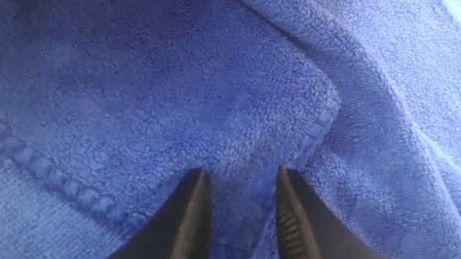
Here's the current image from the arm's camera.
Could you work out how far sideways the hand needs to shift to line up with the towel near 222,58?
0.007 metres to the left.

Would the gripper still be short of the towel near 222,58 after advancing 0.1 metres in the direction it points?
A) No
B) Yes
A

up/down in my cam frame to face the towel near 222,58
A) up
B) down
A

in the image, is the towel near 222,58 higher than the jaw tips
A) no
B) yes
B

